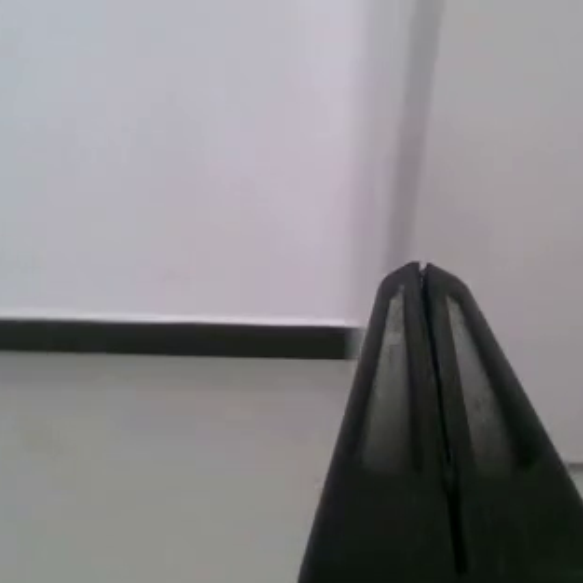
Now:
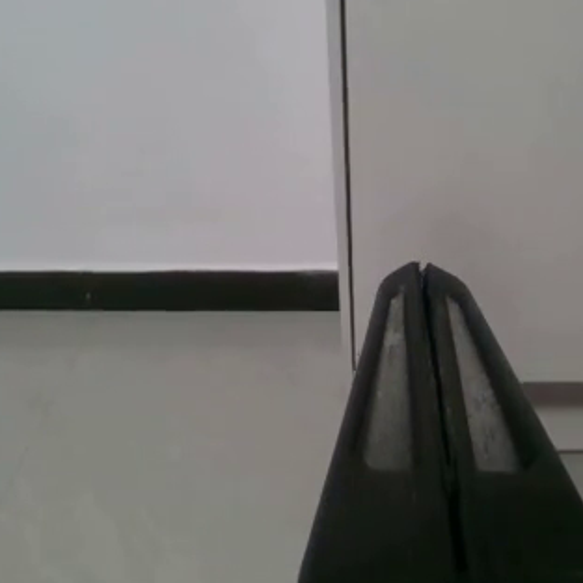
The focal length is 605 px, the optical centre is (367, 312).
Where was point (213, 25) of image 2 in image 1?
[238, 121]
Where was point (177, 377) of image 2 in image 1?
[187, 425]
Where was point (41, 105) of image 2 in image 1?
[63, 179]
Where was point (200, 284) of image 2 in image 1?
[206, 333]
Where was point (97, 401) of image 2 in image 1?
[112, 449]
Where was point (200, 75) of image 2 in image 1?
[222, 162]
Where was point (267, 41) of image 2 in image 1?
[289, 138]
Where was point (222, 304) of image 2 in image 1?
[226, 350]
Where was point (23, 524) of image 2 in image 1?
[53, 574]
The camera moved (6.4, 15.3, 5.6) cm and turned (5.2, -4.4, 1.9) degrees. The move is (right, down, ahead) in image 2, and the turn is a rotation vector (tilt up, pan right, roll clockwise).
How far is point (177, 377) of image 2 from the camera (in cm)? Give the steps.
Same point in image 1: (187, 425)
Lens distortion: small
Without the rotation = (187, 425) rotated by (-5.2, 4.4, -1.9) degrees = (238, 485)
Shift in y = 485 - 377 = 108 px
Pixels from centre = 485 - 312 = 173 px
Depth = (focal length * move down - pixels from centre * move ahead) / shift = (605 * 15.3 - 173 * 5.6) / 108 = (9256.5 - 968.8) / 108 = 8287.7 / 108 = 76.7 cm
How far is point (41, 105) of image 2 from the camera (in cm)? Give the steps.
Same point in image 1: (63, 179)
Lens distortion: small
Without the rotation = (63, 179) rotated by (-5.2, 4.4, -1.9) degrees = (120, 248)
Shift in y = 248 - 105 = 143 px
Pixels from centre = 248 - 312 = -64 px
Depth = (focal length * move down - pixels from centre * move ahead) / shift = (605 * 15.3 - (-64) * 5.6) / 143 = (9256.5 - (-358.4)) / 143 = 9614.9 / 143 = 67.2 cm
